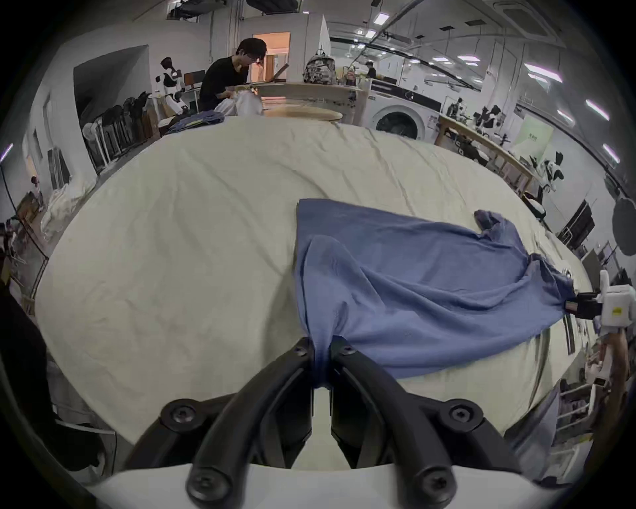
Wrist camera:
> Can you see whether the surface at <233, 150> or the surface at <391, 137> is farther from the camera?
the surface at <391, 137>
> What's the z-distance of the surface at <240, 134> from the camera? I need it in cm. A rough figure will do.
53 cm
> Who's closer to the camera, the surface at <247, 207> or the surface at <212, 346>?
the surface at <212, 346>
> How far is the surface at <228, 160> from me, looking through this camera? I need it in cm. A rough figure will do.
40 cm
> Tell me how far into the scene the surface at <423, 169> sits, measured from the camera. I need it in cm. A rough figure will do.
51 cm
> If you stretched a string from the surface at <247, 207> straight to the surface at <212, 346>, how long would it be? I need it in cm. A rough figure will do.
22 cm
